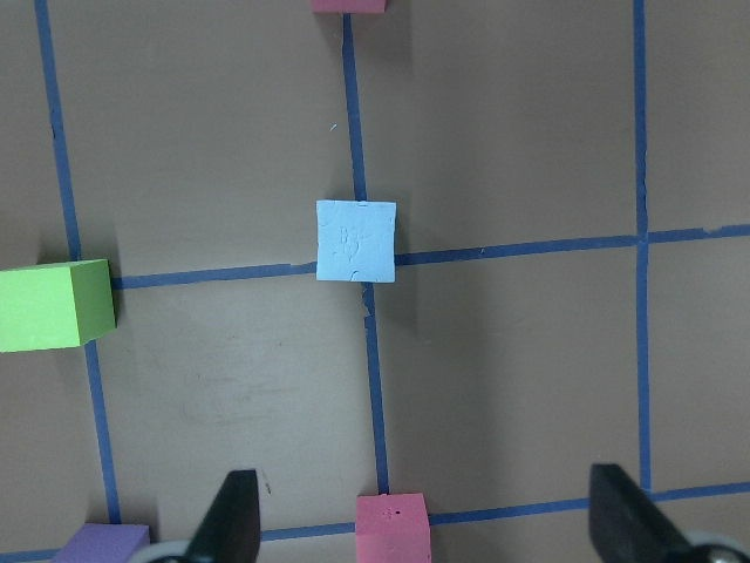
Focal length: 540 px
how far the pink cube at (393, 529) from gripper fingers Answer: roughly 31.6 centimeters
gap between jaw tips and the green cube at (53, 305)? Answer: roughly 35.3 centimeters
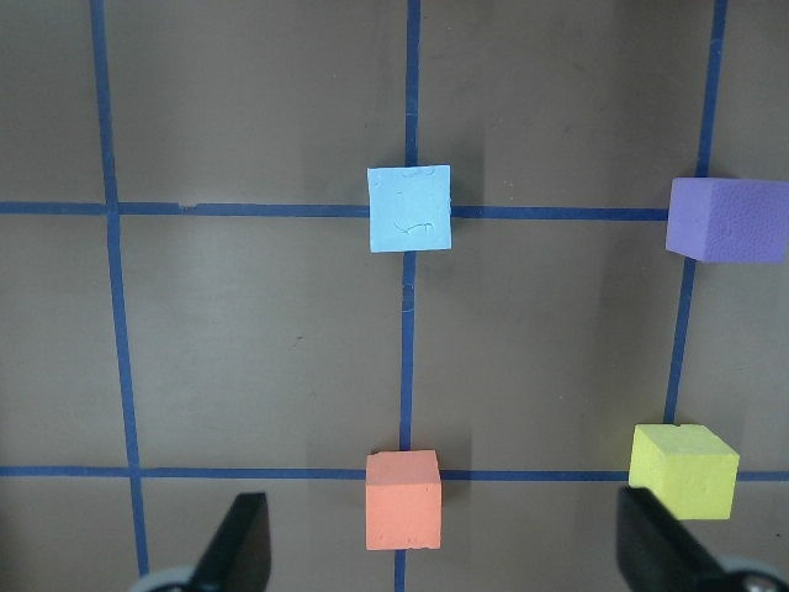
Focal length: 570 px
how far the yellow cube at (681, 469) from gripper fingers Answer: roughly 38.2 centimeters
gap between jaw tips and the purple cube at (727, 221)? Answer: roughly 36.0 centimeters
